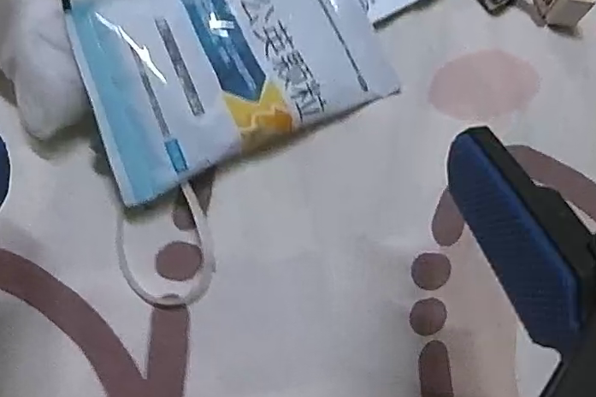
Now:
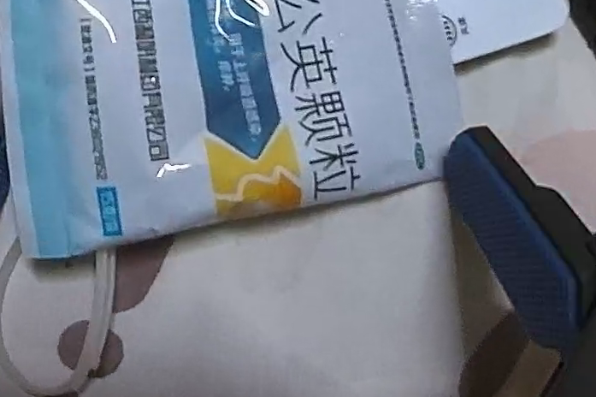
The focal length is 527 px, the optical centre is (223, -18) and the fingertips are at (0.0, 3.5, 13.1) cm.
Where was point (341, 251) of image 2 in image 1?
[329, 157]
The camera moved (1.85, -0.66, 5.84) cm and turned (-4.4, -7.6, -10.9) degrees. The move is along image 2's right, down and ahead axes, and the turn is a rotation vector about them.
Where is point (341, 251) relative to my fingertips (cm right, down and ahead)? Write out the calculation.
In image 1: (329, 157)
Lens distortion: too large to triangulate
Estimated depth ~ 9.9 cm
Right of the camera ~ 2.5 cm
Down from the camera ~ 5.7 cm
From the fingertips = (right, down, depth) - fingertips = (2.5, 5.7, 9.9) - (0.0, 3.5, 13.1) = (2.5, 2.2, -3.2) cm
Would the fingertips close on that exact spot? maybe
